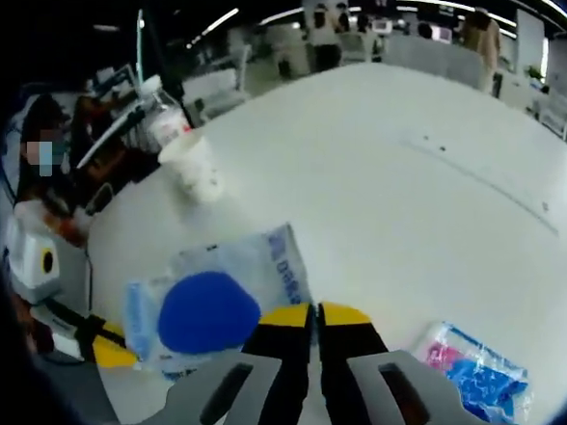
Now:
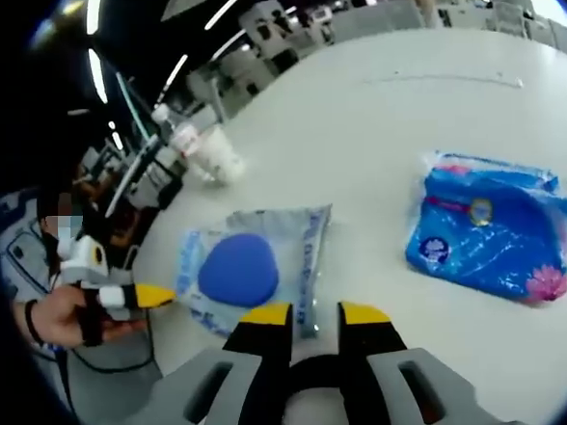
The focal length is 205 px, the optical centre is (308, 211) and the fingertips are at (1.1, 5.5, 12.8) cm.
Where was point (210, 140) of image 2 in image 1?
[189, 152]
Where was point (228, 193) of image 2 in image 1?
[197, 215]
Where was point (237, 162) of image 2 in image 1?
[215, 183]
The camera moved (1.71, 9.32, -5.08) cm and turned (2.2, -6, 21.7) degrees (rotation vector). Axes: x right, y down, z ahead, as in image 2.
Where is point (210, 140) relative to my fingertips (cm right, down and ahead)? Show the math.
Match in image 1: (189, 152)
Lens distortion: too large to triangulate
Depth ≈ 25.2 cm
Right of the camera ≈ -13.7 cm
Down from the camera ≈ -10.0 cm
Offset = (right, down, depth) - fingertips = (-13.7, -10.0, 25.2) - (1.1, 5.5, 12.8) = (-14.8, -15.5, 12.4) cm
Between the fingers? no
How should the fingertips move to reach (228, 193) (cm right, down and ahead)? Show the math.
Match in image 1: (197, 215)
Lens distortion: too large to triangulate
Depth ≈ 29.4 cm
Right of the camera ≈ -12.2 cm
Down from the camera ≈ -2.8 cm
Offset = (right, down, depth) - fingertips = (-12.2, -2.8, 29.4) - (1.1, 5.5, 12.8) = (-13.3, -8.3, 16.6) cm
Between the fingers? no
